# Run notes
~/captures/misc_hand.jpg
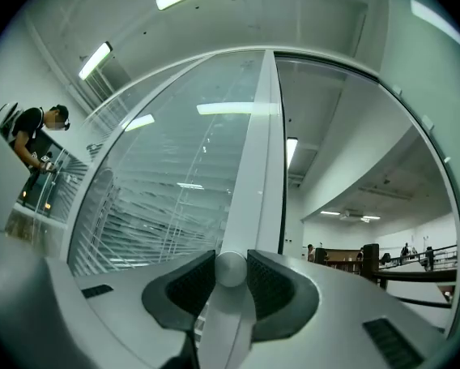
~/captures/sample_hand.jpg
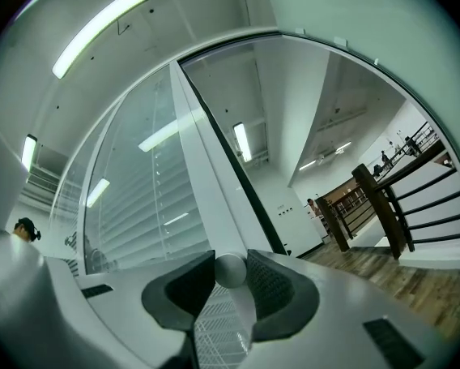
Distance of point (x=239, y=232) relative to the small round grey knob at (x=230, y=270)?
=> 3.9 cm
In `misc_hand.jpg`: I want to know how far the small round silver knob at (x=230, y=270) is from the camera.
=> 10.2 cm
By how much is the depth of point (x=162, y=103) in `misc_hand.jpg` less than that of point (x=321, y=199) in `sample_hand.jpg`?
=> 170.2 cm
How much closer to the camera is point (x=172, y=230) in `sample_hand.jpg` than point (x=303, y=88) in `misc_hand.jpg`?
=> 151.9 cm
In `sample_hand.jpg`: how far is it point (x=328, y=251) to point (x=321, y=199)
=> 151.2 cm
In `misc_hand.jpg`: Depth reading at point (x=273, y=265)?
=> 7.4 cm
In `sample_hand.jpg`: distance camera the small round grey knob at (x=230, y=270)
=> 10.0 cm
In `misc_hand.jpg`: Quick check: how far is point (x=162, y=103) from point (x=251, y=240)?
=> 47.2 cm
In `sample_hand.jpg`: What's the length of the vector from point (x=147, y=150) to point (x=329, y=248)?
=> 384.7 cm
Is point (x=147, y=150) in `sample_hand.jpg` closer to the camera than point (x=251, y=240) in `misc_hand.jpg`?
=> No
